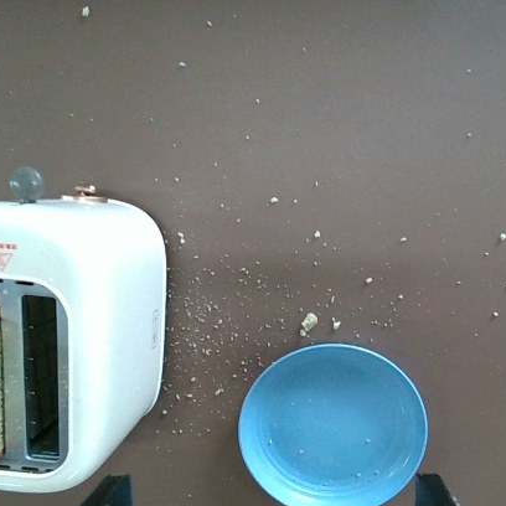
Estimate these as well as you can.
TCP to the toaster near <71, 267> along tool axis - 17.2 cm
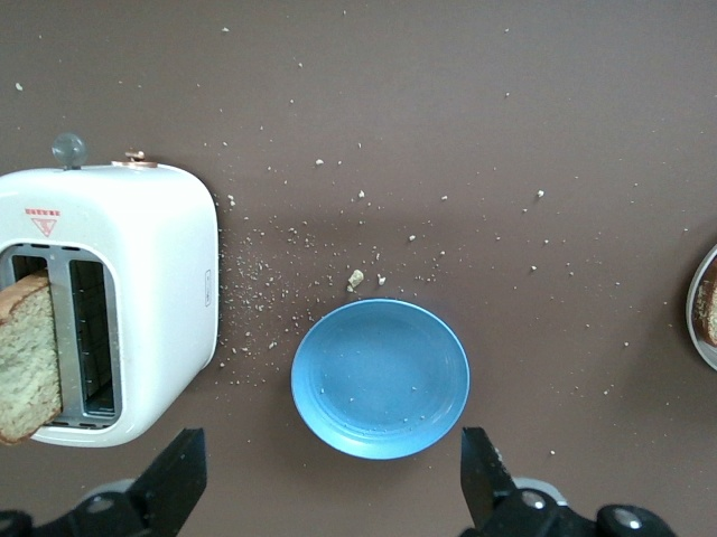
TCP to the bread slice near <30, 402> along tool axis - 14.5 cm
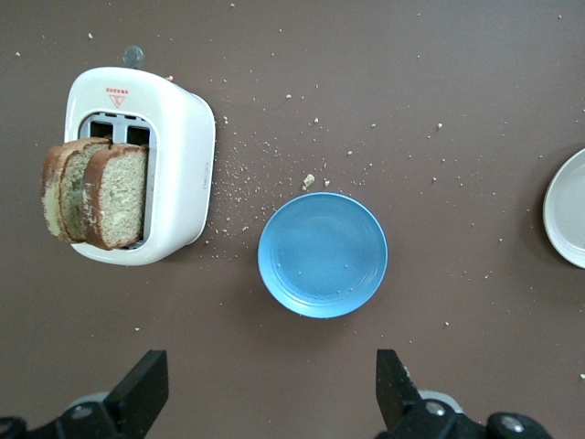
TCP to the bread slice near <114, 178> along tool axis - 19.0 cm
